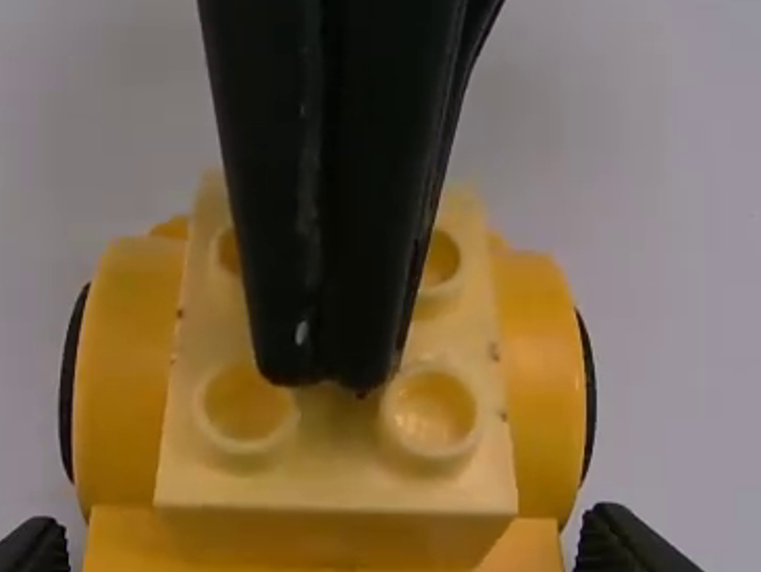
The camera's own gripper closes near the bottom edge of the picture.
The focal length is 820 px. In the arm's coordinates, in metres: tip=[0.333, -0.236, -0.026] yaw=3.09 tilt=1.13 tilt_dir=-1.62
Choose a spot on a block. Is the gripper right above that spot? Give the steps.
Block: at (333, 485)
Where the gripper would land: (323, 558)
Gap right in the image ≈ 0.002 m
Gap up in the image ≈ -0.002 m
Image right, in the arm's axes = (cos(yaw), sin(yaw)) = (cos(3.09), sin(3.09)) = (-0.999, 0.052)
Image up, in the arm's axes = (-sin(yaw), cos(yaw)) = (-0.052, -0.999)
Move = gap right × image right + gap up × image up = 0.002 × (-0.999, 0.052) + (-0.002) × (-0.052, -0.999) = (-0.002, 0.002) m
Target = tip + move = (0.333, -0.236) + (-0.002, 0.002) = (0.331, -0.234) m
Distance to move = √((-0.002)² + 0.002²) = 0.003 m
Lined up (within 0.02 m)? 0.003 < 0.02, so yes
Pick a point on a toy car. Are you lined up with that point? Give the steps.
Toy car: at (129, 402)
Where the gripper would land: (323, 558)
Gap right in the image ≈ -0.021 m
Gap up in the image ≈ 0.010 m
Image right, in the arm's axes = (cos(yaw), sin(yaw)) = (cos(3.09), sin(3.09)) = (-0.999, 0.052)
Image up, in the arm's axes = (-sin(yaw), cos(yaw)) = (-0.052, -0.999)
Move = gap right × image right + gap up × image up = -0.021 × (-0.999, 0.052) + 0.010 × (-0.052, -0.999) = (0.020, -0.011) m
Target = tip + move = (0.333, -0.236) + (0.020, -0.011) = (0.353, -0.247) m
Distance to move = √(0.020² + (-0.011)²) = 0.023 m
Lined up (within 0.02 m)? 0.023 ≥ 0.02, so no
